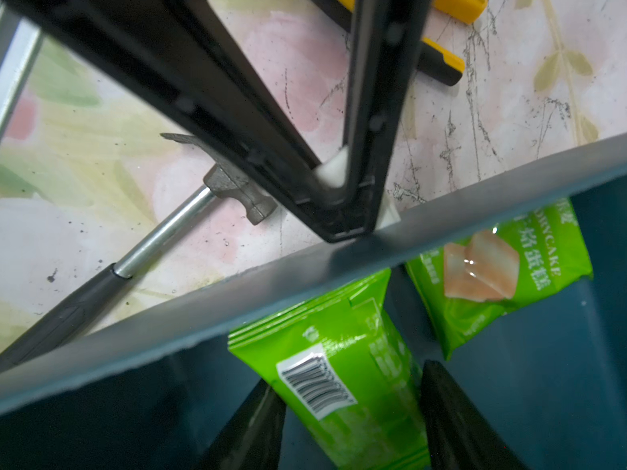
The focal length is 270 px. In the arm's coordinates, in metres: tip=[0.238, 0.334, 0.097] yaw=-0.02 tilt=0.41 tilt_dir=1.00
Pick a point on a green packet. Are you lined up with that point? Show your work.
Green packet: at (338, 376)
Spot straight below the gripper: (354, 379)
Gap right in the picture ≈ -0.008 m
Gap up in the picture ≈ 0.013 m
Picture right, in the arm's axes = (cos(yaw), sin(yaw)) = (cos(-0.02), sin(-0.02)) = (1.000, -0.020)
Picture up, in the arm's axes = (-sin(yaw), cos(yaw)) = (0.020, 1.000)
Move = gap right * picture right + gap up * picture up = -0.008 * (1.000, -0.020) + 0.013 * (0.020, 1.000) = (-0.008, 0.013) m
New position = tip + move = (0.238, 0.334) + (-0.008, 0.013) = (0.230, 0.347) m
Distance to move = sqrt((-0.008)^2 + 0.013^2) = 0.015 m
Lined up (within 0.02 m)? 0.015 < 0.02, so yes
